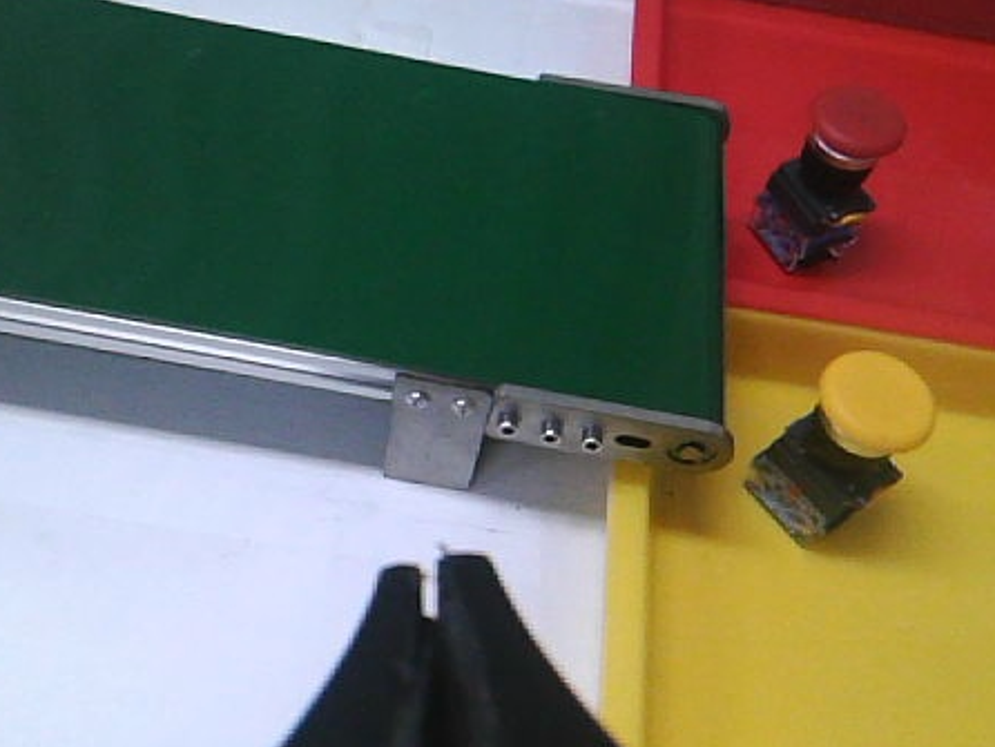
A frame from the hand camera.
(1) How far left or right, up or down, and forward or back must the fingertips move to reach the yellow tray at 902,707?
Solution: right by 15.8 centimeters; down by 17.8 centimeters; forward by 21.5 centimeters
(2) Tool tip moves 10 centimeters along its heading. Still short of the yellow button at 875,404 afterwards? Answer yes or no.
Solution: yes
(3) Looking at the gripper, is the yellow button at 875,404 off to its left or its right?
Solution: right
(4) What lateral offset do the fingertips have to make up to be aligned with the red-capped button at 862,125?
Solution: right by 16.5 centimeters
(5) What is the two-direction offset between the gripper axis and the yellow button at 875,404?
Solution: right by 14.2 centimeters; down by 7.3 centimeters
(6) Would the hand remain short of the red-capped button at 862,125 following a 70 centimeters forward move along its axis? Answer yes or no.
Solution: no
